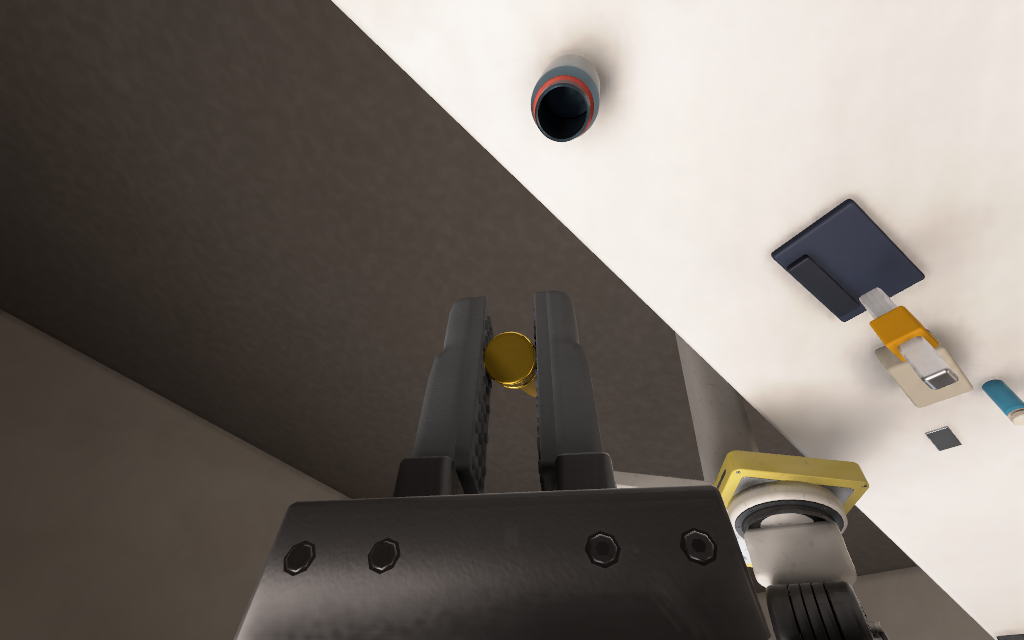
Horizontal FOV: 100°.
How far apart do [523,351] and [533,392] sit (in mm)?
38

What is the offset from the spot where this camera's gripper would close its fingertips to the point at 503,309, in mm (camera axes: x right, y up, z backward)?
(-35, 41, -1627)

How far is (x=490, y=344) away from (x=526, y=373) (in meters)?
0.012

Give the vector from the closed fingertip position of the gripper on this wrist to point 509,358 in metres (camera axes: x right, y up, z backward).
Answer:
(-0.001, -0.011, 0.021)

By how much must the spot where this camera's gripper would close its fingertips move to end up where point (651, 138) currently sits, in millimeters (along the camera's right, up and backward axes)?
(143, 185, -316)

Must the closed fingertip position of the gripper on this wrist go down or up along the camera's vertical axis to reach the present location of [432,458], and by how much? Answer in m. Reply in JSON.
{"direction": "down", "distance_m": 0.028}

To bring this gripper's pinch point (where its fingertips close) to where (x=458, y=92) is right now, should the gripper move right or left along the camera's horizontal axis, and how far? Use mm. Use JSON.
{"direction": "left", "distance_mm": 56}

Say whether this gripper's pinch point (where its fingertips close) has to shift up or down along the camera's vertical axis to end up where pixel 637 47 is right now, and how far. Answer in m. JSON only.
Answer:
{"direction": "up", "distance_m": 0.250}

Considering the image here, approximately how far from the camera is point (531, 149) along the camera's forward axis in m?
0.472

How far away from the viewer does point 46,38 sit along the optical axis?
4.512 feet

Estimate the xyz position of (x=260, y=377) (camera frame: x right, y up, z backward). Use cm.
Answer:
(-134.3, -30.7, -231.4)

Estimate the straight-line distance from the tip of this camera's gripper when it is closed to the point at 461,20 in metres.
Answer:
0.399

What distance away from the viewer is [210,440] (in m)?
2.640

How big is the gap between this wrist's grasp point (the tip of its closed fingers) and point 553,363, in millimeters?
33

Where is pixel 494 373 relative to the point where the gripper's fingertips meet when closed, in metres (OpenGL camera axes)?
(-0.005, -0.015, 0.021)

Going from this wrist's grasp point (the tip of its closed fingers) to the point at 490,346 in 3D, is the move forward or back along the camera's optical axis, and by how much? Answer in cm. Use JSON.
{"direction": "back", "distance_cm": 1.9}

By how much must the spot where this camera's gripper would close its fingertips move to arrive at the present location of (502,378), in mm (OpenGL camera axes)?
(-3, -16, 22)

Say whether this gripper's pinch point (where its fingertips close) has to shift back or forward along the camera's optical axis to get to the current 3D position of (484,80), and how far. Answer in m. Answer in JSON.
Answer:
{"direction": "forward", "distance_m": 0.307}

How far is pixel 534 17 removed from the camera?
0.398 metres
